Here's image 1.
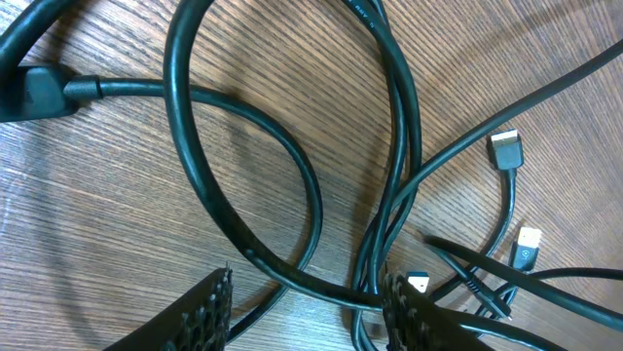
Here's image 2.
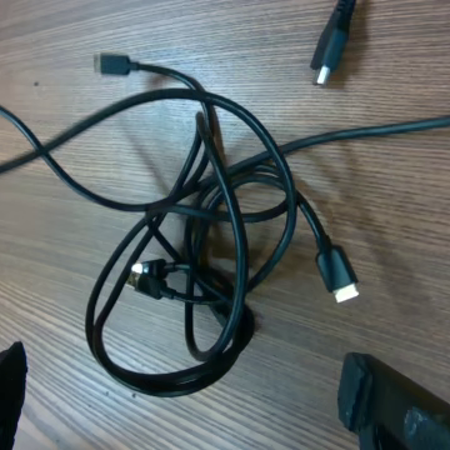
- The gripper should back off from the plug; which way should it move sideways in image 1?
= right
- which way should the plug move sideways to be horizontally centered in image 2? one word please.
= right
